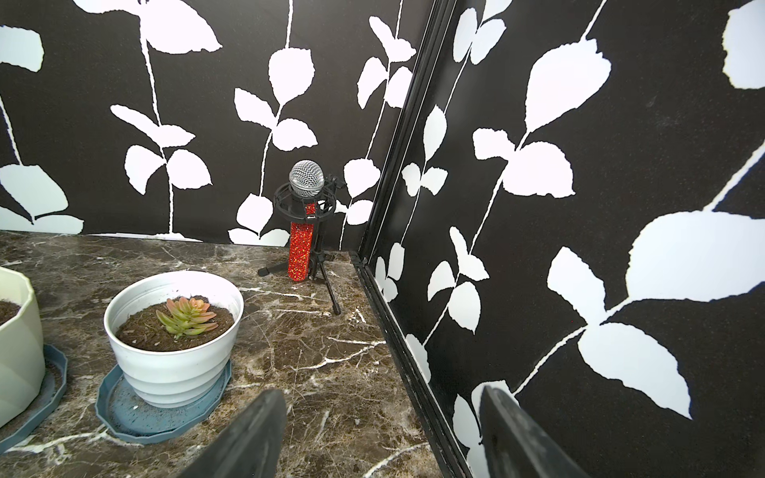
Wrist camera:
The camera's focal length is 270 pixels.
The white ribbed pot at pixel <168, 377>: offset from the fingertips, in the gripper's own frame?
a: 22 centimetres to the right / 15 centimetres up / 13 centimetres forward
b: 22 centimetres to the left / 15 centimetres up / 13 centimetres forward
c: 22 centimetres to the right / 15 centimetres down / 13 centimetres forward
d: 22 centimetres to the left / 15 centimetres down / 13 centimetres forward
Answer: d: 22 centimetres to the left / 15 centimetres down / 13 centimetres forward
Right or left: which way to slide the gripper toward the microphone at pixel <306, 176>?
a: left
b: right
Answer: a: left
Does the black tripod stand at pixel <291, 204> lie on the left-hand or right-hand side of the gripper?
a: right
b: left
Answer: b: left
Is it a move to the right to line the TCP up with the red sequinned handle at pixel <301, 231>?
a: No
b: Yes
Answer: a: No
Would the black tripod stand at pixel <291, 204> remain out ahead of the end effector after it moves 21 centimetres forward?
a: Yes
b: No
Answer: a: Yes
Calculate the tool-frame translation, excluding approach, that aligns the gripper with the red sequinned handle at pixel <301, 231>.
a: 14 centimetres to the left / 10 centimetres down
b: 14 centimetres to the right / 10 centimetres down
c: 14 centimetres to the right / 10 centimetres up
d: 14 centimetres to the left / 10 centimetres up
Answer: a: 14 centimetres to the left / 10 centimetres down
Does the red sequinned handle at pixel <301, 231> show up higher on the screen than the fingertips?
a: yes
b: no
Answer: a: yes
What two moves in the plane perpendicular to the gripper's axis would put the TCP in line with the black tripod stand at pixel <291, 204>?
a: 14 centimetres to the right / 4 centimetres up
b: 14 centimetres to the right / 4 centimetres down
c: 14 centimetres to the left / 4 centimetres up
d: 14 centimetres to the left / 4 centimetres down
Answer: d: 14 centimetres to the left / 4 centimetres down
